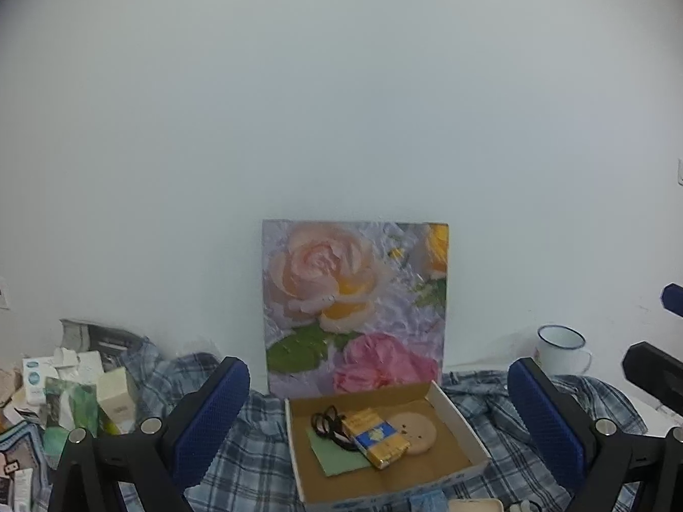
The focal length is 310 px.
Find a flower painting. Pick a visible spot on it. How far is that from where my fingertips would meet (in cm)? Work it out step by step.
Where the fingertips would meet: pixel (376, 349), depth: about 13.1 cm
Flower painting: pixel (354, 296), depth: about 49.2 cm
Ahead = object depth - fingertip depth = 49.2 - 13.1 = 36.1 cm
Right of the fingertips: about -3.5 cm
Down from the fingertips: about 1.0 cm
Distance = sqrt(ahead^2 + right^2 + down^2) = sqrt(36.1^2 + (-3.5)^2 + 1.0^2) = 36.3 cm
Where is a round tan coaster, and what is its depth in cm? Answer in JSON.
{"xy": [417, 429], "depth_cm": 41.2}
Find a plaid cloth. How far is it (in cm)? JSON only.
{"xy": [245, 502], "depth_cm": 27.6}
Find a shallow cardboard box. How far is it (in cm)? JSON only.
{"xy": [459, 456], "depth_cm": 37.5}
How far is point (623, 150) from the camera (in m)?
0.57
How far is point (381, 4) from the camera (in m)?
0.41
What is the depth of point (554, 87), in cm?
50.2
